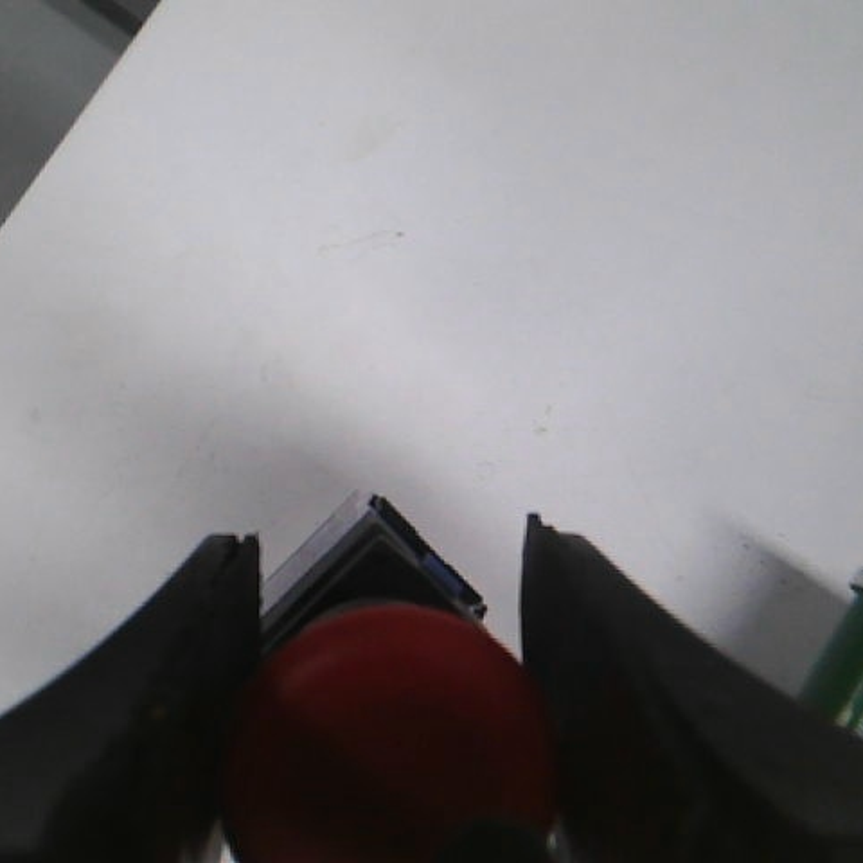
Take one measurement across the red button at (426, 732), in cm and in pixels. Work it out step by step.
True size ≈ 3.6 cm
Endpoints: (240, 732), (545, 732)
Apparent size = 545 - 240 = 305 px
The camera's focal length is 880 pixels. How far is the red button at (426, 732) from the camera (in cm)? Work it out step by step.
Distance = focal length × true size / apparent size = 880 × 3.6 / 305 = 10.4 cm
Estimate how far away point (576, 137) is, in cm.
26.0
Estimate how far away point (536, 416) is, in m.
0.26
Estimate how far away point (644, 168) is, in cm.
26.3
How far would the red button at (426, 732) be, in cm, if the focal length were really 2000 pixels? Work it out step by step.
Distance = focal length × true size / apparent size = 2000 × 3.6 / 305 = 23.6 cm
